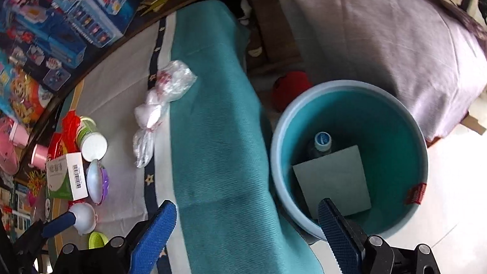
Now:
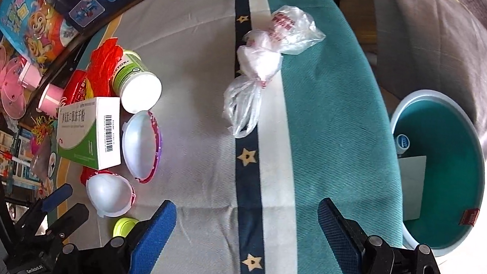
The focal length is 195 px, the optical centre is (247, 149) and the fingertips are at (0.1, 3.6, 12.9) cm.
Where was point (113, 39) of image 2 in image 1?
[72, 110]
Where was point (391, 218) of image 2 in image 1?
[252, 211]
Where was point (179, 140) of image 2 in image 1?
[118, 175]
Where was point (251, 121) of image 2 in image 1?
[147, 156]
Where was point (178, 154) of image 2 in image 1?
[118, 184]
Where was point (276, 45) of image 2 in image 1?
[161, 98]
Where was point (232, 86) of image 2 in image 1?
[136, 134]
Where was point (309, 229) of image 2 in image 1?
[188, 224]
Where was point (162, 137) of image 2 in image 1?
[108, 175]
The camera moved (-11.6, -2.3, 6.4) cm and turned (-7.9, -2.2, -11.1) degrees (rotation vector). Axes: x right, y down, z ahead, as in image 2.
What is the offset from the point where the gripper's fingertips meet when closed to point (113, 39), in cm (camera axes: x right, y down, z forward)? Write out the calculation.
Same point in image 1: (72, 110)
Lens distortion: too large to triangulate
Estimated depth ≈ 17.2 cm
Right of the camera ≈ -16.9 cm
Down from the camera ≈ -13.9 cm
Offset = (right, down, depth) − fingertips = (-16.9, -13.9, 17.2) − (0.1, 3.6, 12.9) = (-17.0, -17.5, 4.3) cm
If I closed now, would that point be between the fingertips? no
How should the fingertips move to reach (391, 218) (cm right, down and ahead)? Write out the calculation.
Same point in image 1: (252, 211)
Lens distortion: too large to triangulate
Estimated depth ≈ 12.1 cm
Right of the camera ≈ 12.0 cm
Down from the camera ≈ 5.7 cm
Offset = (right, down, depth) − fingertips = (12.0, 5.7, 12.1) − (0.1, 3.6, 12.9) = (11.9, 2.1, -0.8) cm
If I closed now, would that point be between the fingertips? no
